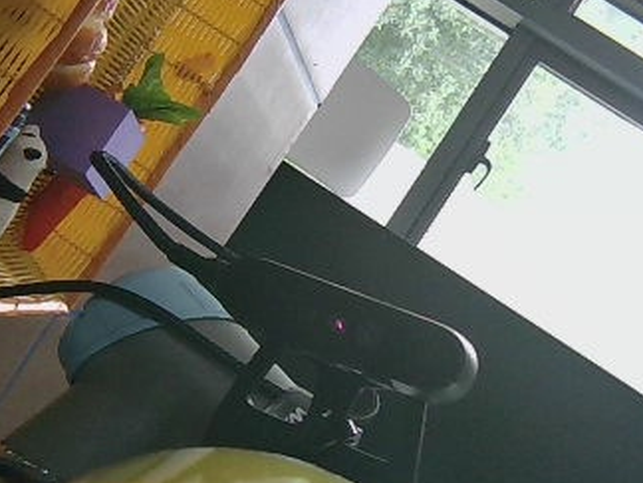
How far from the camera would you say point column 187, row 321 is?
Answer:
0.444 m
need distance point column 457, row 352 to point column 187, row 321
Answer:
0.170 m
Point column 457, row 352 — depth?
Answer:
0.314 m
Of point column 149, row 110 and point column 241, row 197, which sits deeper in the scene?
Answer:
point column 241, row 197
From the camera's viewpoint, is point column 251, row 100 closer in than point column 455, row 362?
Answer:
no
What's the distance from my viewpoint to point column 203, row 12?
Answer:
0.827 m
